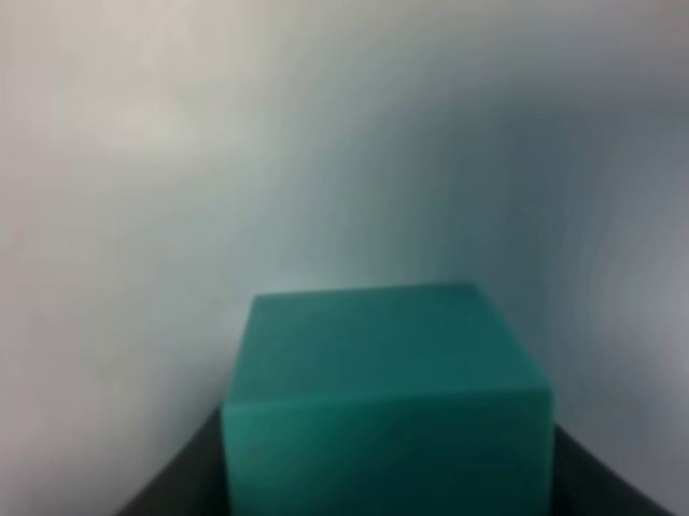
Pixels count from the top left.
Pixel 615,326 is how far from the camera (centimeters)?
~13.9cm

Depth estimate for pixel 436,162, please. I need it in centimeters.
~12.7cm

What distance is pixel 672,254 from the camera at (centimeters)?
~13.3cm

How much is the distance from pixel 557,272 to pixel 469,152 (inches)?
~1.3in

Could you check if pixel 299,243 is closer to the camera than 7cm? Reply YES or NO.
NO

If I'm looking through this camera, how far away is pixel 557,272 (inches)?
~5.3in

